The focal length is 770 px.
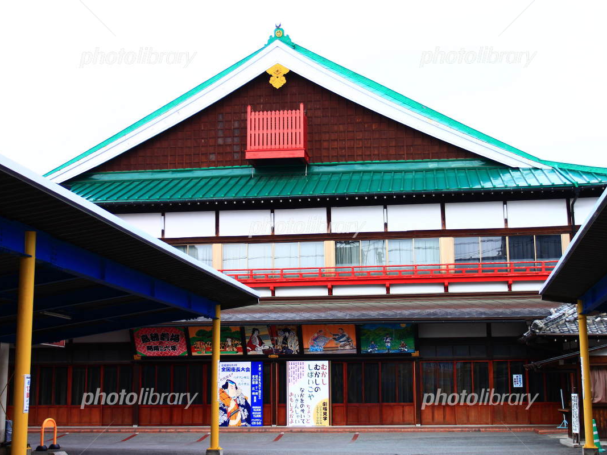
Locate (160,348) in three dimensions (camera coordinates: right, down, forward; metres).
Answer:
(-5.20, 4.42, 28.04)

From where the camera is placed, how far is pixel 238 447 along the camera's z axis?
72.0ft

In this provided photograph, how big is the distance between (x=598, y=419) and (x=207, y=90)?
18811 mm

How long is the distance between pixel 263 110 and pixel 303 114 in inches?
76.3

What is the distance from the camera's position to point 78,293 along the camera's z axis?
15851 millimetres

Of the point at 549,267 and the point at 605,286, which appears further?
the point at 549,267

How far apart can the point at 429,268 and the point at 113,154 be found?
13.6m

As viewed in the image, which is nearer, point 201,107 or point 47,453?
point 47,453

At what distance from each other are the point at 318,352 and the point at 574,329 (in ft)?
29.6

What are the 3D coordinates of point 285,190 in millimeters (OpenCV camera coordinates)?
(-679, -1370, 28722)

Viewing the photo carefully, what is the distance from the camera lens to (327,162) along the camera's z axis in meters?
30.6

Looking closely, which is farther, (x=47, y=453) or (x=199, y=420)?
(x=199, y=420)

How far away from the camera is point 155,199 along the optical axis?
2867 cm

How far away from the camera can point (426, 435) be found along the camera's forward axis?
24403mm

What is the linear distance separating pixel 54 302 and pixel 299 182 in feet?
47.8

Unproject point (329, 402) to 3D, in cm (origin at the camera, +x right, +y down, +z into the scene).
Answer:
(91, 611, 2686)

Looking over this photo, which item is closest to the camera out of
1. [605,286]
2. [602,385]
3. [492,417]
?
[605,286]

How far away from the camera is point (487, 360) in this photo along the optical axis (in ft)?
87.2

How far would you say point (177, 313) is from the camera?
19.9 meters

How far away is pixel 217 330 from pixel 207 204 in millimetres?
9446

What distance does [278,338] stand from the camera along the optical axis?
89.0 ft

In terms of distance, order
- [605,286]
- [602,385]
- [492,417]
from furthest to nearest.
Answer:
1. [492,417]
2. [602,385]
3. [605,286]

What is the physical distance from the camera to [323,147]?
30684mm
